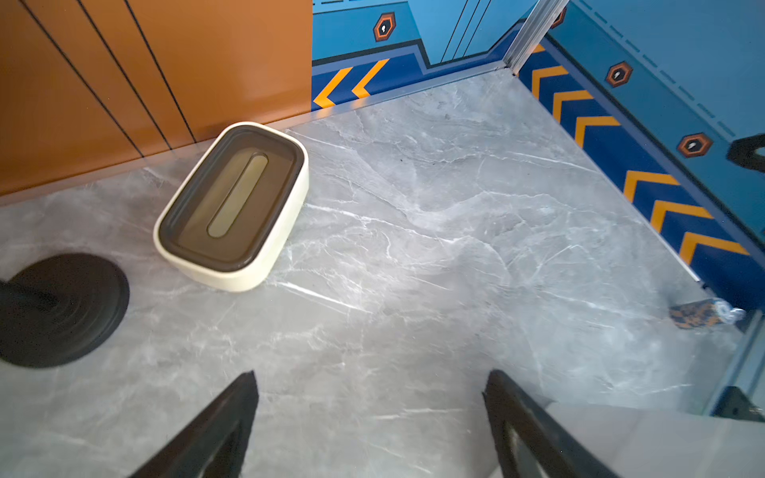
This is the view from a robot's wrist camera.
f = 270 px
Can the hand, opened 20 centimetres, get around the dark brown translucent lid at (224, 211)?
Yes.

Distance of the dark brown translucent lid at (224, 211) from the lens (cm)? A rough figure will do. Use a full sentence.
In this image, the depth of the dark brown translucent lid at (224, 211) is roughly 31 centimetres.

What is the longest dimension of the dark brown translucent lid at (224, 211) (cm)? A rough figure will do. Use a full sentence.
The actual length of the dark brown translucent lid at (224, 211) is close to 18 centimetres.

